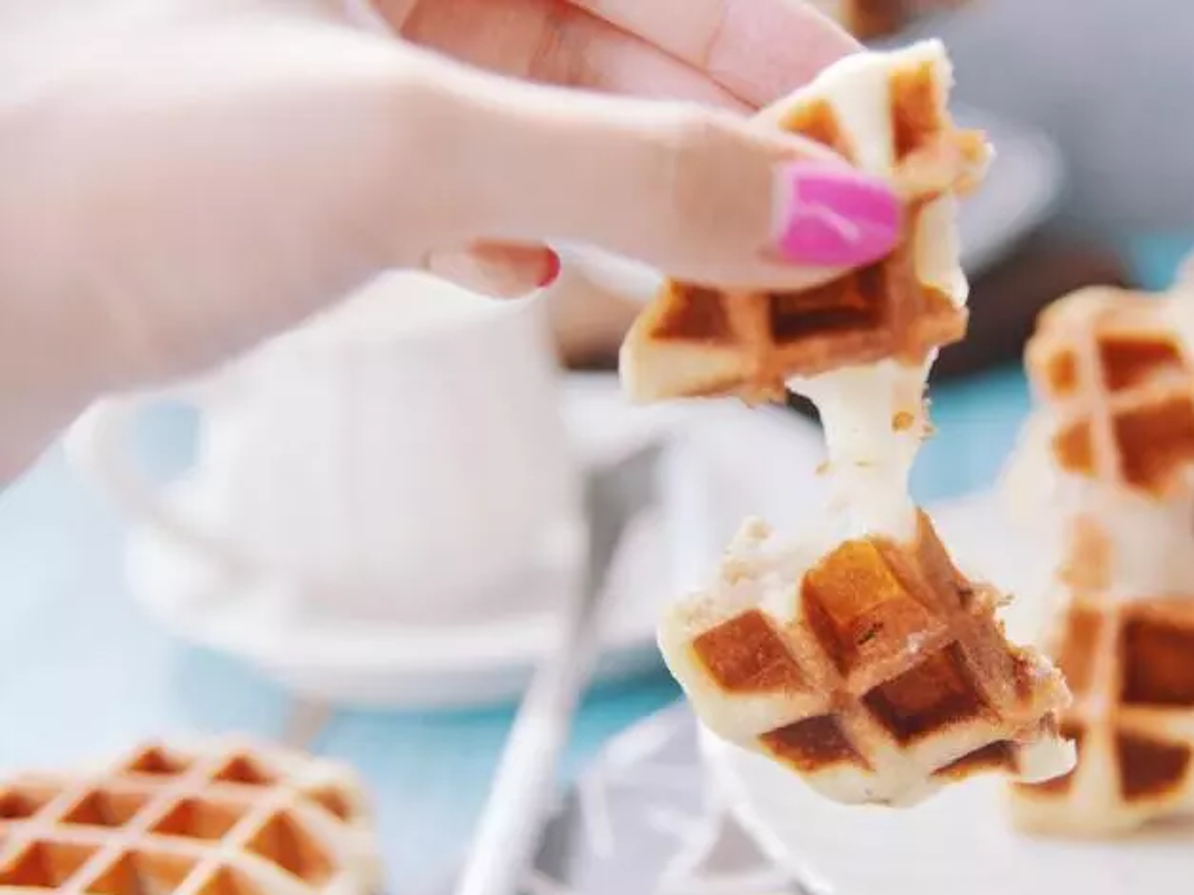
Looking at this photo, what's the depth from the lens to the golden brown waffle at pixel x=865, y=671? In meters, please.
~0.329 meters
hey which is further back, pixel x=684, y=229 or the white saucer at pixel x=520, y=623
the white saucer at pixel x=520, y=623
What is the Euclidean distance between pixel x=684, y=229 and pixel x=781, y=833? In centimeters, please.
~14.6 centimeters
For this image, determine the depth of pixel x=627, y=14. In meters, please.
~0.395 meters
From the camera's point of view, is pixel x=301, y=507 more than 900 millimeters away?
no
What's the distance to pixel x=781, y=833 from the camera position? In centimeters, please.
~40.7 centimeters
